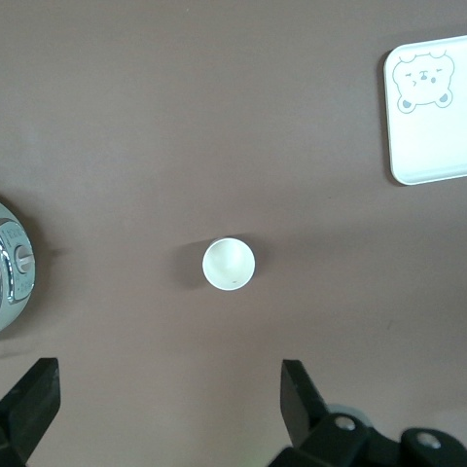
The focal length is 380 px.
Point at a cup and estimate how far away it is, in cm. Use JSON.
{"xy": [228, 263], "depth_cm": 60.8}
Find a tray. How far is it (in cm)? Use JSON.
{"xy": [442, 83], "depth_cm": 61.2}
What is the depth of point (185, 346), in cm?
64.9
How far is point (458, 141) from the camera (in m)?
0.63
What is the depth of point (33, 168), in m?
0.59
